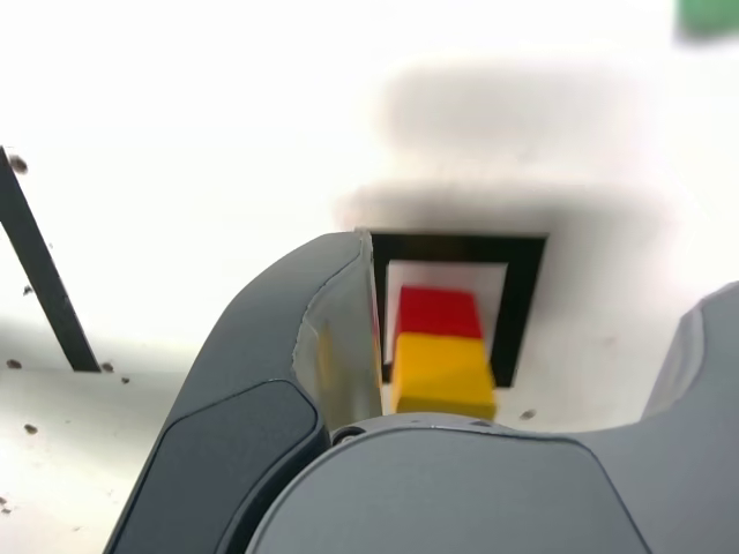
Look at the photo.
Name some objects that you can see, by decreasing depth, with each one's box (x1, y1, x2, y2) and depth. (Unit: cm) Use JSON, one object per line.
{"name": "red block", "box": [394, 286, 483, 339], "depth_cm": 22.5}
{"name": "yellow block", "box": [393, 332, 495, 419], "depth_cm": 19.2}

